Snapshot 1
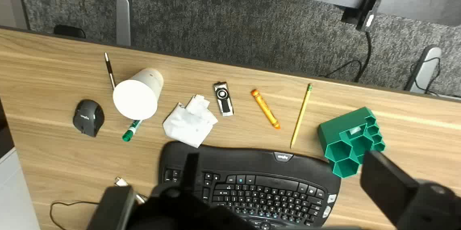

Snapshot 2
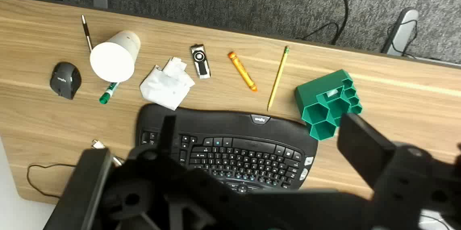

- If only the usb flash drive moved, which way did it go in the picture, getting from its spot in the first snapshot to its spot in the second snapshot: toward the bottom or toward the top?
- Toward the top
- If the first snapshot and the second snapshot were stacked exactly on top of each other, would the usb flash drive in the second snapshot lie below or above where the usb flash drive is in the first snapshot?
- Above
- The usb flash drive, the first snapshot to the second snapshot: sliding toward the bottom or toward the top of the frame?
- Toward the top
